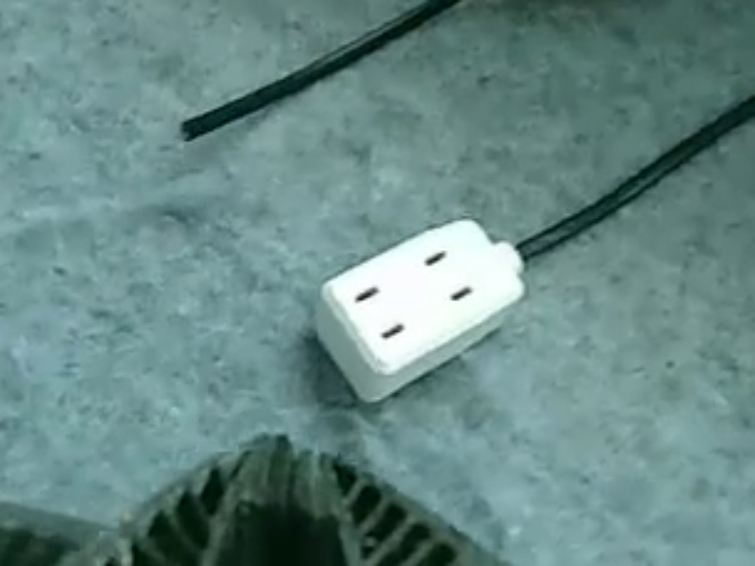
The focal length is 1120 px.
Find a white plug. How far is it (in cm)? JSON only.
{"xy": [393, 316], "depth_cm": 24.9}
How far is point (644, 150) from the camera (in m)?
0.31
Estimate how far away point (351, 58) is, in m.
0.30
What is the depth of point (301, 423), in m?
0.27
